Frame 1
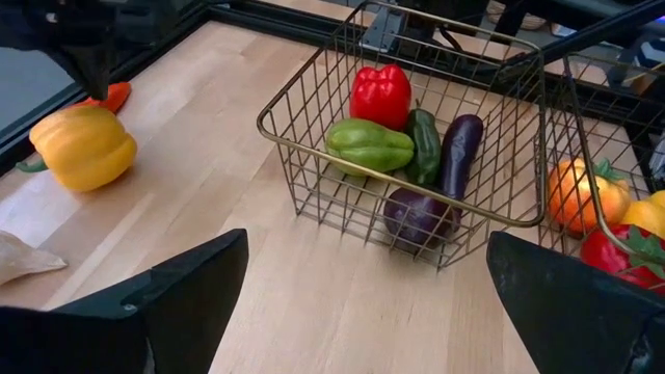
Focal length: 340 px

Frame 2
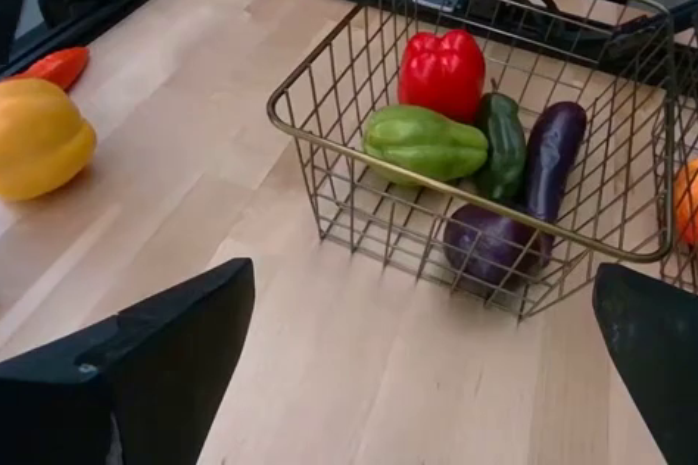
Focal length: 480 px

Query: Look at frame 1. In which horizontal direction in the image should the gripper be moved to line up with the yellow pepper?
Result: Left
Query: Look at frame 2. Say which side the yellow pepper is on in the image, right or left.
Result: Left
